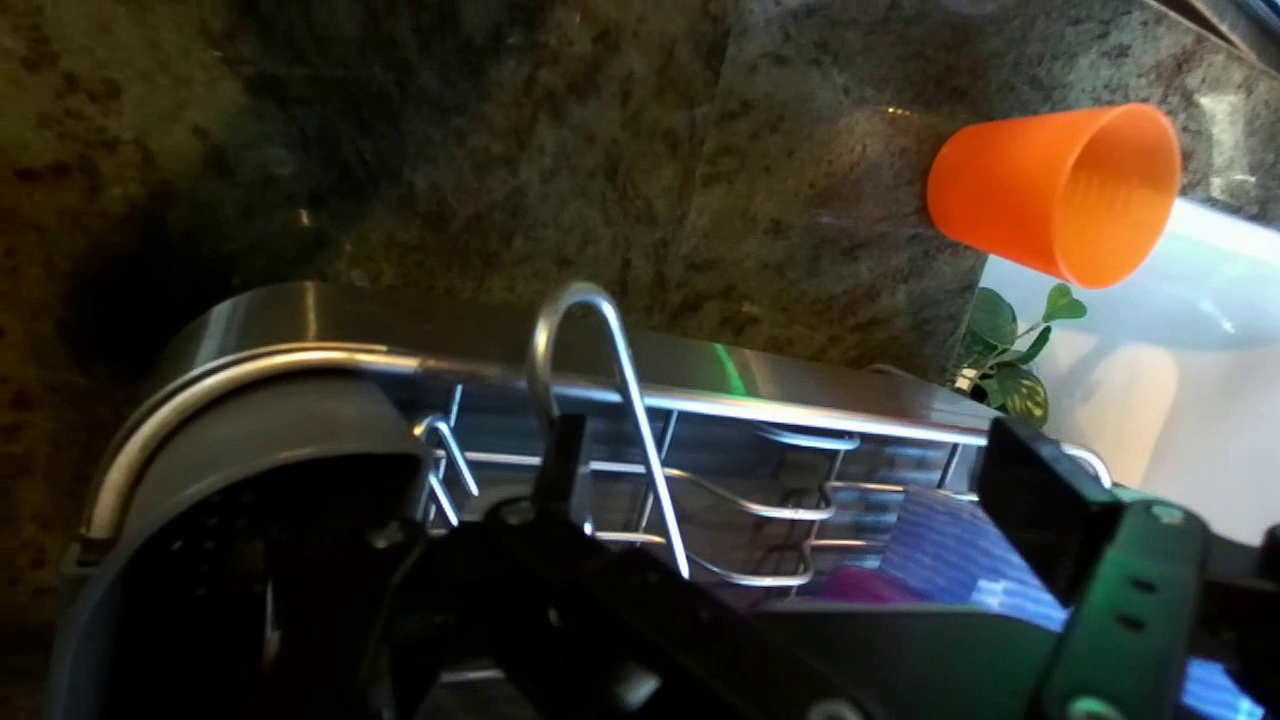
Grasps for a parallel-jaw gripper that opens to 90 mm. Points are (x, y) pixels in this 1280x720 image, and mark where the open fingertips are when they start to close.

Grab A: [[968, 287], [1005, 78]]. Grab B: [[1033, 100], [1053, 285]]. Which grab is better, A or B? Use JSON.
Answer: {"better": "B", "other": "slips"}

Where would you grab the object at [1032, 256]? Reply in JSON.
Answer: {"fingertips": [[1030, 290], [1081, 86]]}

